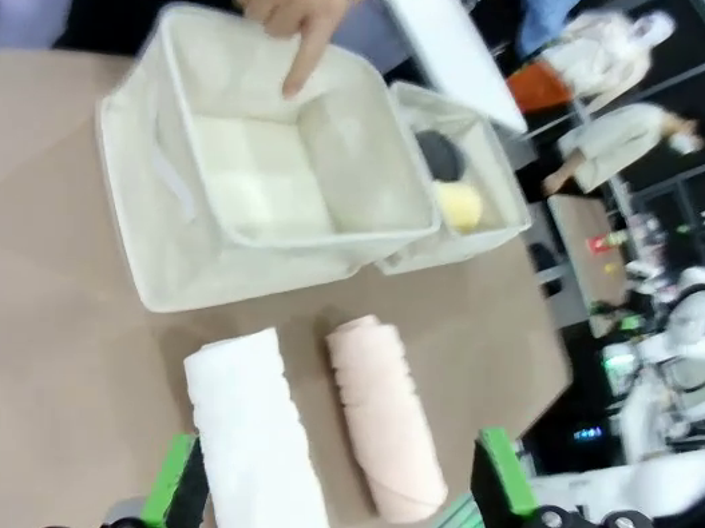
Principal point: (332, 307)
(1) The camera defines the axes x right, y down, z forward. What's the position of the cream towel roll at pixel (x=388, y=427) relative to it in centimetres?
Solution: (5.5, 11.5, 45.9)
